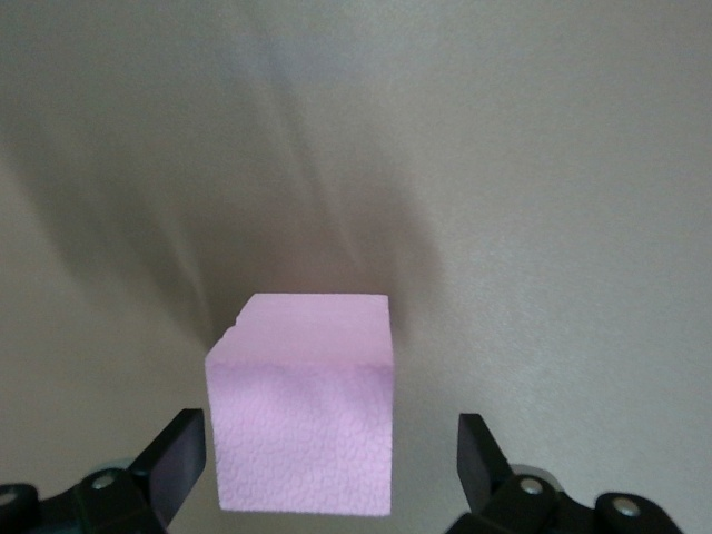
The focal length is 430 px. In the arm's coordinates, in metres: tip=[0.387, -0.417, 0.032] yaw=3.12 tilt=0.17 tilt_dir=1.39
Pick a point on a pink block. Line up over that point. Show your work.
Pink block: pixel (303, 416)
Spot straight below the gripper: (332, 434)
Offset right in the image: about -0.007 m
Offset up in the image: about 0.026 m
Image right, in the arm's axes = (cos(yaw), sin(yaw)) = (cos(3.12), sin(3.12)) = (-1.000, 0.022)
Image up, in the arm's axes = (-sin(yaw), cos(yaw)) = (-0.022, -1.000)
Move = offset right * image right + offset up * image up = -0.007 * (-1.000, 0.022) + 0.026 * (-0.022, -1.000) = (0.006, -0.026) m
Goal = tip + move = (0.387, -0.417) + (0.006, -0.026) = (0.393, -0.443) m
Length of the move = sqrt(0.006^2 + (-0.026)^2) = 0.027 m
Lined up before moving (within 0.02 m)? 0.027 >= 0.02, so no
